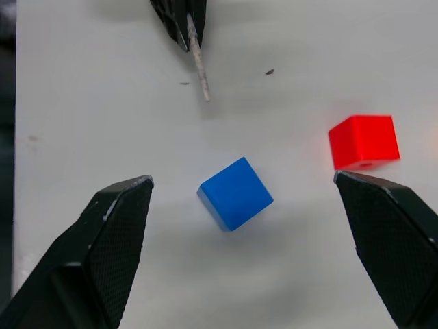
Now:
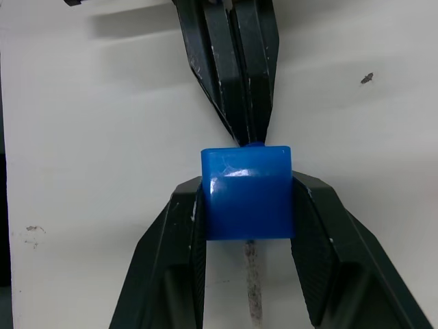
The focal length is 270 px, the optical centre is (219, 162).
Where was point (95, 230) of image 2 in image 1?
[80, 146]
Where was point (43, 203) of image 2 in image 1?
[43, 125]
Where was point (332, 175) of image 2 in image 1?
[241, 127]
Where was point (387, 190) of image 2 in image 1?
[274, 140]
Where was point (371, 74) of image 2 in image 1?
[273, 70]
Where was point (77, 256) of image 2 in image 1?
[66, 161]
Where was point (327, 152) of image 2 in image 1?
[240, 113]
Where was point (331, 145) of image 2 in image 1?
[243, 110]
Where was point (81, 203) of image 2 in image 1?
[71, 128]
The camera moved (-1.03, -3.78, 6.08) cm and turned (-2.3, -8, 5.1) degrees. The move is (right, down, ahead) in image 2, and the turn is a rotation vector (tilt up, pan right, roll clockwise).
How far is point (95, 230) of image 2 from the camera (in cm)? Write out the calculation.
Same point in image 1: (80, 146)
Lens distortion: small
With the camera's turn undone = (80, 146) rotated by (2.3, 8, -5.1) degrees = (123, 146)
Parallax in y = 146 − 230 = -84 px
Pixels from centre = 146 − 162 = -16 px
Depth = (focal length × move down − pixels from centre × move ahead) / parallax = (270 × (-3.78) − (-16) × 6.08) / (-84) = (-1020.6 − (-97.28)) / (-84) = -923.32 / (-84) = 11.0 cm
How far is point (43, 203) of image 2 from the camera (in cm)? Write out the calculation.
Same point in image 1: (43, 125)
Lens distortion: small
With the camera's turn undone = (43, 125) rotated by (2.3, 8, -5.1) degrees = (89, 130)
Parallax in y = 130 − 203 = -73 px
Pixels from centre = 130 − 162 = -32 px
Depth = (focal length × move down − pixels from centre × move ahead) / parallax = (270 × (-3.78) − (-32) × 6.08) / (-73) = (-1020.6 − (-194.56)) / (-73) = -826.04 / (-73) = 11.3 cm
